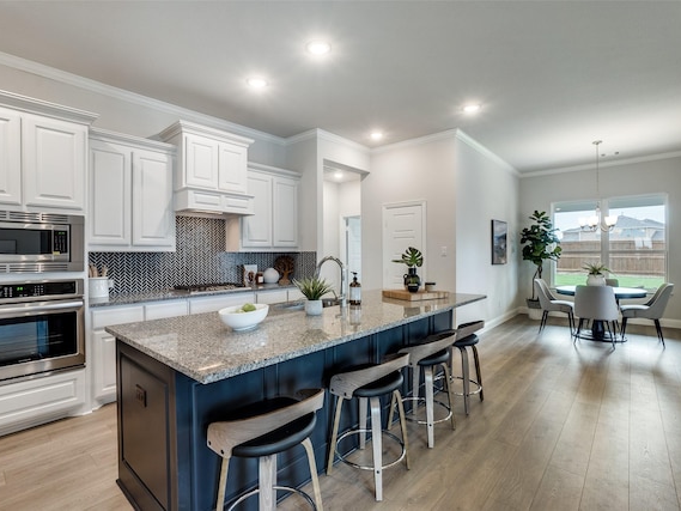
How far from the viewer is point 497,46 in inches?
114

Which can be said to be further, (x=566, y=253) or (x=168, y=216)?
(x=566, y=253)

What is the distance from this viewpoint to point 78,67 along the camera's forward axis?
304cm

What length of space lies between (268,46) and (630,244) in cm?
704

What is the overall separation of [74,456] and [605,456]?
342 cm

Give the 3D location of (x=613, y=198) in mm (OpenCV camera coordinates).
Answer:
(4987, -1053, 6678)

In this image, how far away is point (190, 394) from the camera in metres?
1.50

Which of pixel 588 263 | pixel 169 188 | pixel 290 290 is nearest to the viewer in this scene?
pixel 169 188

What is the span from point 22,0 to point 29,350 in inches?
93.1

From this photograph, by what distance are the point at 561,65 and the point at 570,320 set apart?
4.03m

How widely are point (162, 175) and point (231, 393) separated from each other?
2748 millimetres

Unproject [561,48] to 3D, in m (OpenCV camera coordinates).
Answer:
(1.80, -1.69, 2.96)

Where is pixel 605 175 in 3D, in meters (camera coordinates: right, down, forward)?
(4.89, -1.49, 6.75)

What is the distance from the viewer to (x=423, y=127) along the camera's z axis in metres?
4.74

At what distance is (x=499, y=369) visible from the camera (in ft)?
13.3

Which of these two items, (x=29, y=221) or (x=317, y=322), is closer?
(x=317, y=322)

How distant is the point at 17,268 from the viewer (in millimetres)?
2467

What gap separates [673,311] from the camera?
20.3 ft

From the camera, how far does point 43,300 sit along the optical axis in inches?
102

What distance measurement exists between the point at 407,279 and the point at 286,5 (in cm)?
227

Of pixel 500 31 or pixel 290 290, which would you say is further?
pixel 290 290

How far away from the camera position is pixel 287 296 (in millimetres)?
4429

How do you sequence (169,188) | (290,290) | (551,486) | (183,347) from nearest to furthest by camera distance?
(183,347), (551,486), (169,188), (290,290)
